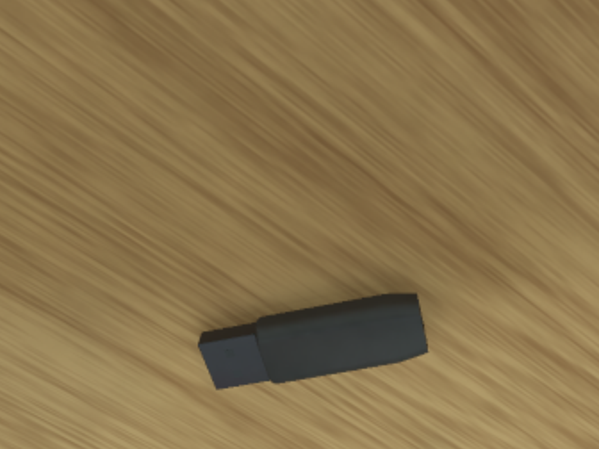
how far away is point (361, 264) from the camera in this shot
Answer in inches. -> 5.8 inches
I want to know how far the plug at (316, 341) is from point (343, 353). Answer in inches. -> 0.2 inches
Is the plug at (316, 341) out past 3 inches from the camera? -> Yes
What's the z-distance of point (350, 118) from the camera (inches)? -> 5.2 inches
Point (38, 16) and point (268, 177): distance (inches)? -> 1.8 inches
